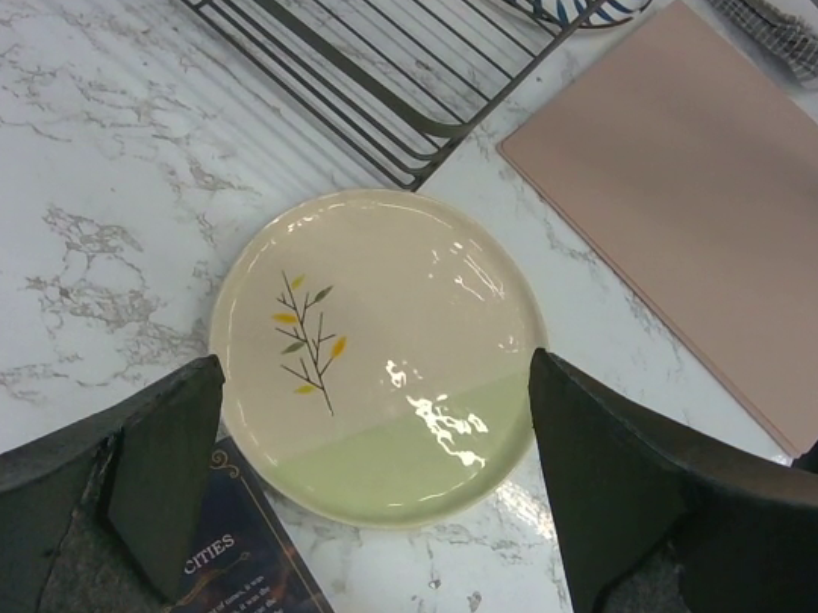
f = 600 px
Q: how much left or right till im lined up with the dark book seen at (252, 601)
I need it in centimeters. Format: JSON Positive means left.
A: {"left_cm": 6.2}
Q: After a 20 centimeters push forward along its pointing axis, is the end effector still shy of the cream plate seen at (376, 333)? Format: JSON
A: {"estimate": false}
